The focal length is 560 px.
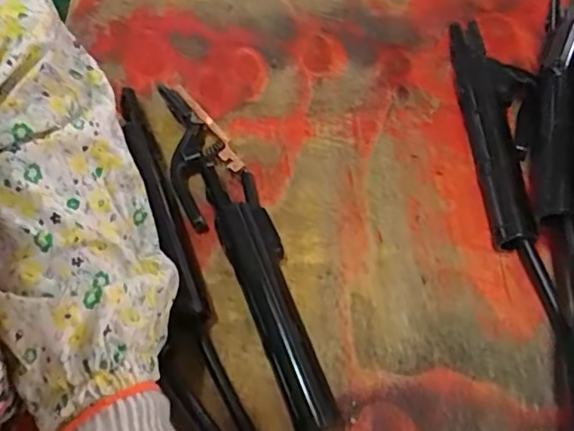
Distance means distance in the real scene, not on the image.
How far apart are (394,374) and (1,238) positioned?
24.0cm

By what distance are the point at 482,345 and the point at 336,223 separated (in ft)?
0.422

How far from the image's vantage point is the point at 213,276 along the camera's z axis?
387 mm

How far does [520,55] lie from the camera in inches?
18.57

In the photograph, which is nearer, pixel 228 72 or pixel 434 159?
pixel 434 159

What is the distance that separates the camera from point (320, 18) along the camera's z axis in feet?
1.584

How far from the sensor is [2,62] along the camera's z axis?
273mm

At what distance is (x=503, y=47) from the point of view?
0.474m

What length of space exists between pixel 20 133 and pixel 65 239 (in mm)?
58

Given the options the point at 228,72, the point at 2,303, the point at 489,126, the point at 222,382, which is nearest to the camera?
the point at 2,303

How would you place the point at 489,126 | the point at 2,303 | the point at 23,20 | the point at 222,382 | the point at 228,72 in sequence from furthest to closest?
the point at 228,72 > the point at 489,126 > the point at 222,382 > the point at 23,20 > the point at 2,303

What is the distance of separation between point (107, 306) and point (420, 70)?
31.9 cm

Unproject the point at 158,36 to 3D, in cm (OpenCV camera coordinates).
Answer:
(-11.1, -15.4, 48.3)

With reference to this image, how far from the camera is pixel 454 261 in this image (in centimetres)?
38.5

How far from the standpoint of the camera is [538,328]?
362mm

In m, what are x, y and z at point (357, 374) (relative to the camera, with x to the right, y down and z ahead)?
(0.045, 0.102, 0.355)

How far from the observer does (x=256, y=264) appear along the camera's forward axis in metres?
0.362

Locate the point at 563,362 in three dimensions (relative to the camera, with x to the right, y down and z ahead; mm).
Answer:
(178, 95, 350)

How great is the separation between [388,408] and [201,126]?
238 mm

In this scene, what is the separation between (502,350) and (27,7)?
34.2 centimetres

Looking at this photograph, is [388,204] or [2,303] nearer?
[2,303]

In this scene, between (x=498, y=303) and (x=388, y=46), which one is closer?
(x=498, y=303)

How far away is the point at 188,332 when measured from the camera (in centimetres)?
35.4
